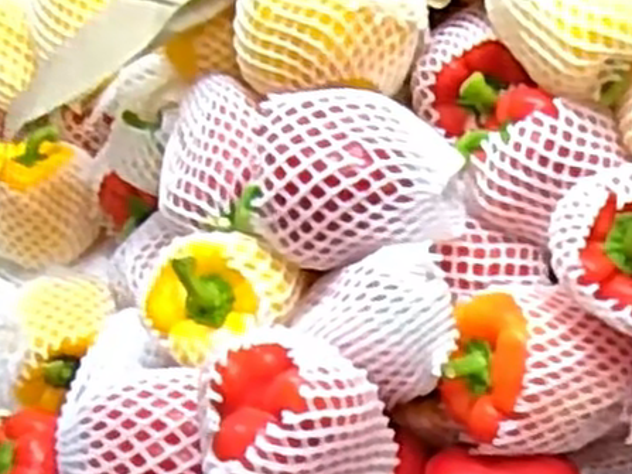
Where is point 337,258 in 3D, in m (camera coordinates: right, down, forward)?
(0.012, 0.012, 0.581)

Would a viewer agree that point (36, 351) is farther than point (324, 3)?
Yes

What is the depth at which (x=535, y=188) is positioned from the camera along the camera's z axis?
585 mm

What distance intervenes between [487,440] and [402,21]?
26.2 cm

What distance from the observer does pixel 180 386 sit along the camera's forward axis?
0.560 m

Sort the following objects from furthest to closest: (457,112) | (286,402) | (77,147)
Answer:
(77,147) > (457,112) > (286,402)

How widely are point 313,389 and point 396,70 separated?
24.9cm

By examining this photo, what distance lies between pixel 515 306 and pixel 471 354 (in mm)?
39

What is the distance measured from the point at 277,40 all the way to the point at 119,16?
13.0 cm

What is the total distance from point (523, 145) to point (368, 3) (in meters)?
0.127

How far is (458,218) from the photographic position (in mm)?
588

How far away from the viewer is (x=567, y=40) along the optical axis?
56.1 cm

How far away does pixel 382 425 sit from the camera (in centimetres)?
53.4

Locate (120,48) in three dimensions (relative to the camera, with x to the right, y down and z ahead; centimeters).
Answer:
(-12.7, -12.3, 68.4)

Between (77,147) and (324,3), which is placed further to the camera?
(77,147)

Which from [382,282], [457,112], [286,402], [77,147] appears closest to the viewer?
[286,402]

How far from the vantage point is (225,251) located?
0.584 metres

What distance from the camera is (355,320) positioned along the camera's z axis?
0.548 metres

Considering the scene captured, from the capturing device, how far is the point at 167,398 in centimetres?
55.3

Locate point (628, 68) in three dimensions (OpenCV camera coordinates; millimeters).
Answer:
(182, -98, 587)

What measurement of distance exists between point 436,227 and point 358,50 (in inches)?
4.89

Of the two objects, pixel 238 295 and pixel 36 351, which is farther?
pixel 36 351

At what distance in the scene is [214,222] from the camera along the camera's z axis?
62.5 centimetres
